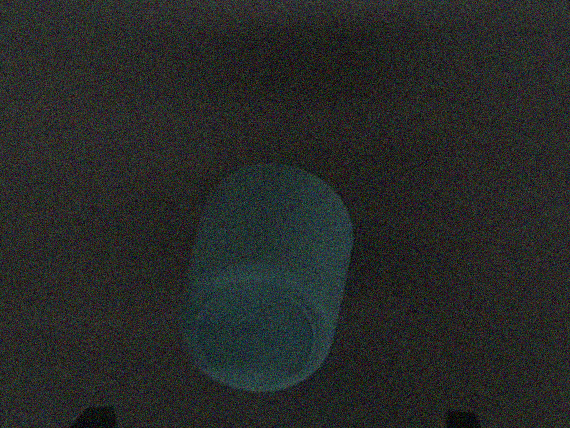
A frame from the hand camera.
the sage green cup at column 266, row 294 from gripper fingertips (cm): 4.6
